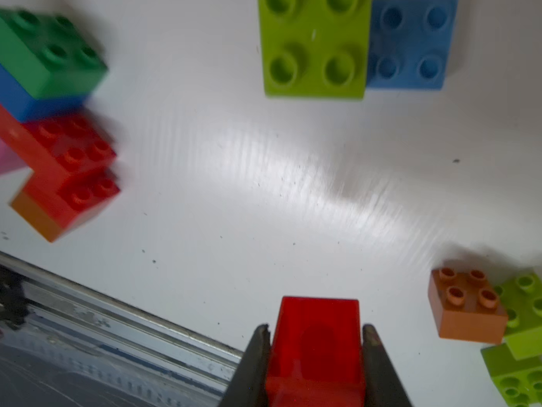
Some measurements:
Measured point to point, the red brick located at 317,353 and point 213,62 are 13.2 centimetres apart.
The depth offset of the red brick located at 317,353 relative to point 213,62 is -5.9 centimetres.
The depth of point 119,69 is 15.6 centimetres.
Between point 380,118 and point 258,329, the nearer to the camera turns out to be point 258,329.
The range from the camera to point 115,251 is 21.9 centimetres.
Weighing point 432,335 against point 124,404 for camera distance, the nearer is point 432,335.
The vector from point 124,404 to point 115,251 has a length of 20.1 centimetres.
